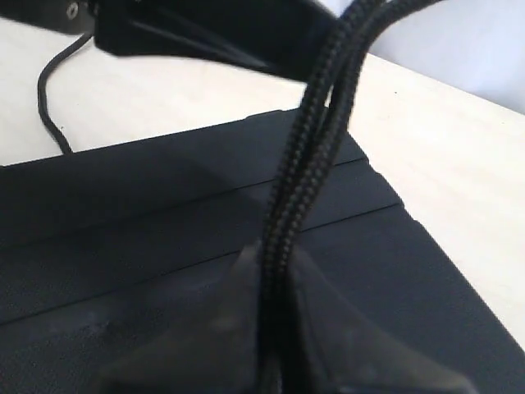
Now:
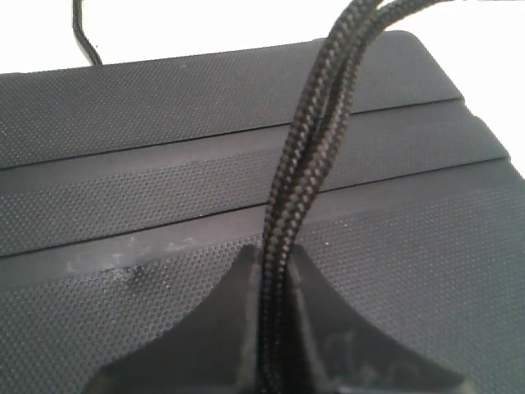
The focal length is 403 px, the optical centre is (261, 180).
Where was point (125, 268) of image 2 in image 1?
[99, 324]
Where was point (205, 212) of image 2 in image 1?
[164, 270]
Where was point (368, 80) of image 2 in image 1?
hidden
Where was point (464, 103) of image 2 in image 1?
[368, 162]
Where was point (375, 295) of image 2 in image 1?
hidden
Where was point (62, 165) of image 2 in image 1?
[42, 243]
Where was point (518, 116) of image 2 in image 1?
[432, 160]
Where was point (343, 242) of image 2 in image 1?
hidden
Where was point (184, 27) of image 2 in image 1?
[143, 106]
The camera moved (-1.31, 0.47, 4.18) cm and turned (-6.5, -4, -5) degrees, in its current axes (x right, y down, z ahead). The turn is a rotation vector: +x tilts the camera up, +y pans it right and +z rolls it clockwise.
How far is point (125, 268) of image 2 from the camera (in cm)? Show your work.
In image 1: (99, 324)
Lens distortion: small
With the camera's turn undone = (99, 324) rotated by (6.5, 4, 5) degrees = (126, 259)
Disparity in y = 259 - 268 = -9 px, too small to triangulate
Depth by eye ~ 13.7 cm
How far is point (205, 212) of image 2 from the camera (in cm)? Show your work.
In image 1: (164, 270)
Lens distortion: small
With the camera's turn undone = (164, 270) rotated by (6.5, 4, 5) degrees = (189, 215)
Disparity in x = 189 - 205 = -16 px
Pixels from centre = 189 - 261 = -72 px
Depth = (focal length * move right - pixels from centre * move ahead) / disparity = (403 * (-1.31) - (-72) * 4.18) / (-16) = (-527.93 - (-300.96)) / (-16) = -226.97 / (-16) = 14.2 cm
